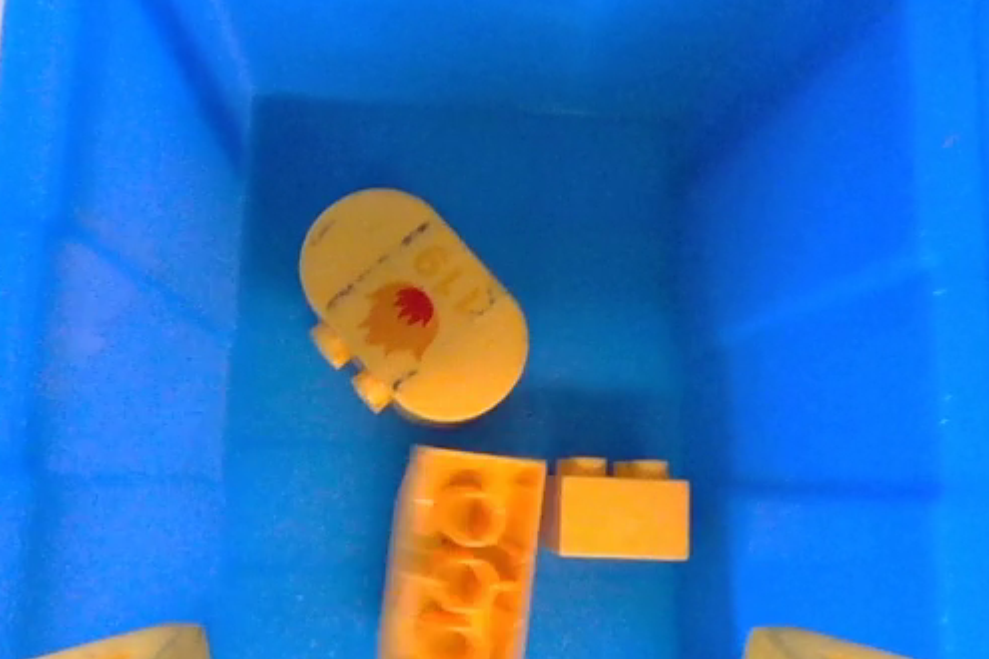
**If the blue tray near (734, 130) were pushed sideways toward the image's nearest edge, would it go left or right?**
Right

**With the camera turning rightward, would whatever is at the centre of the current view leave the shot earlier or later than the blue tray near (734, 130)?**
Earlier

